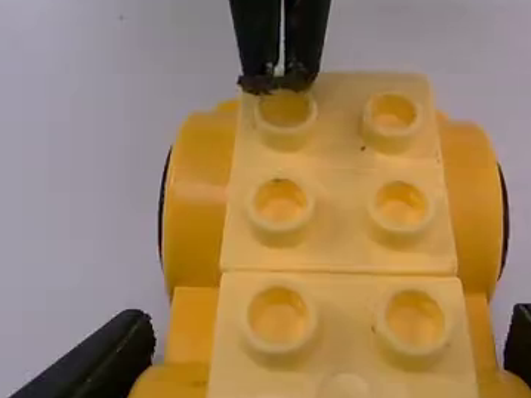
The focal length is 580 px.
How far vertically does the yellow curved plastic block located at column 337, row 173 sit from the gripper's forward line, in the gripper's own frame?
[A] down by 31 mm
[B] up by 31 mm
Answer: B
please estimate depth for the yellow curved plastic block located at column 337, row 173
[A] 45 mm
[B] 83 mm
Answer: B
